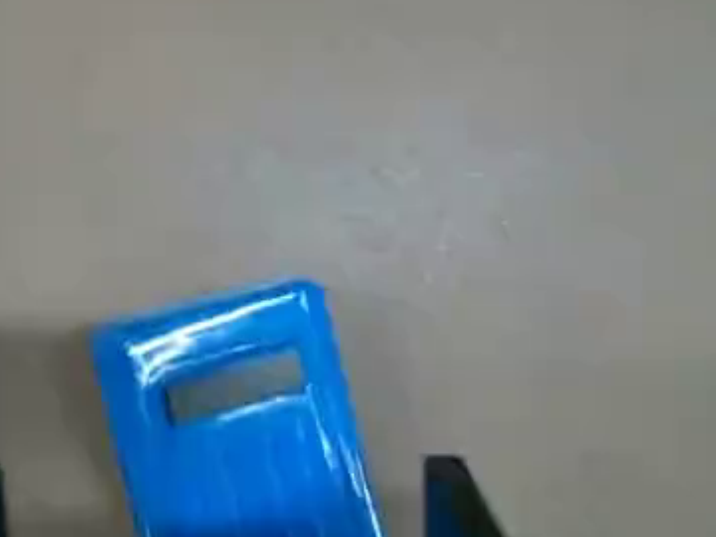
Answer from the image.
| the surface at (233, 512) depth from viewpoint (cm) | 16.3 |
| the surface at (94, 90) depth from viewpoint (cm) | 19.3 |
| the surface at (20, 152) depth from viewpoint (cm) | 18.9 |
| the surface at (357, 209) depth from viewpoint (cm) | 20.5 |
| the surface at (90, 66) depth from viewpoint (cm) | 19.3 |
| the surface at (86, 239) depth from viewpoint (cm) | 19.2 |
